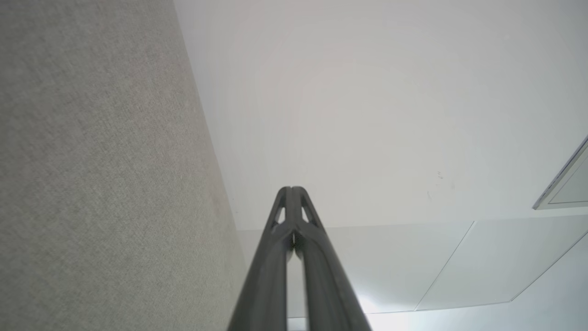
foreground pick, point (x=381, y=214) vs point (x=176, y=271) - Point (x=176, y=271).
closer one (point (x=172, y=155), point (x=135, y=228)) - Point (x=135, y=228).
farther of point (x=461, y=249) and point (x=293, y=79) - Point (x=461, y=249).
